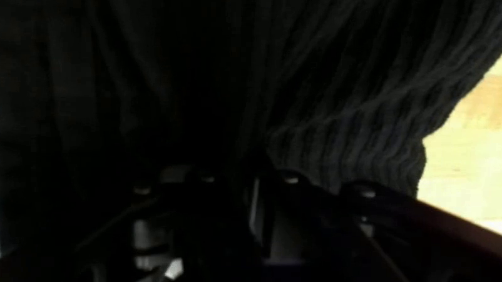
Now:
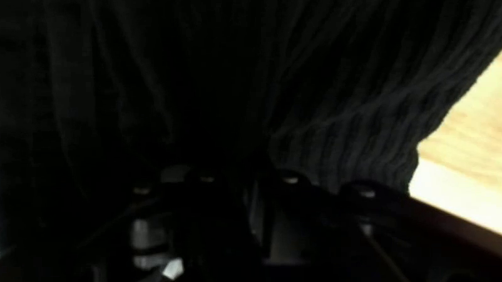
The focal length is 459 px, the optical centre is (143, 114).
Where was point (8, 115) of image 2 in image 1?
moved
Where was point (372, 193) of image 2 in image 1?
on the gripper
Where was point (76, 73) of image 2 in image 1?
moved
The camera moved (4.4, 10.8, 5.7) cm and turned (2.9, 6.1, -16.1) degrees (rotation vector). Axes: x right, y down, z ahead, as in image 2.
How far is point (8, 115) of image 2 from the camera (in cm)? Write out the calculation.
Same point in image 1: it moved, so can't triangulate
Depth by eye ≈ 15.0 cm
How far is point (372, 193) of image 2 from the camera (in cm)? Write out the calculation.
Same point in image 1: it moves with the camera, so can't triangulate
Depth by eye ≈ 11.9 cm
